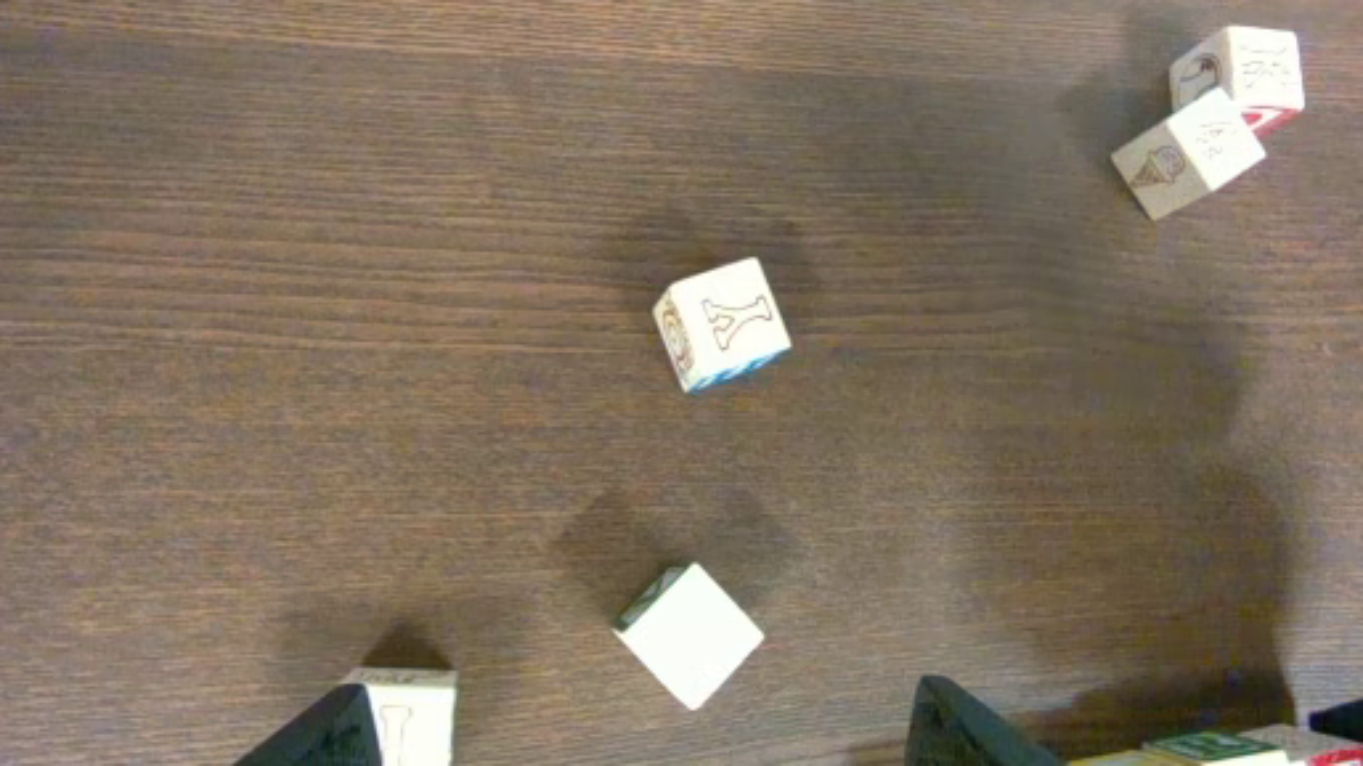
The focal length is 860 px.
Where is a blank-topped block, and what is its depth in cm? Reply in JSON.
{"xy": [685, 629], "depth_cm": 24.6}
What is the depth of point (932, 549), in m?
0.295
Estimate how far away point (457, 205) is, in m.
0.284
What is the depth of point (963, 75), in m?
0.324
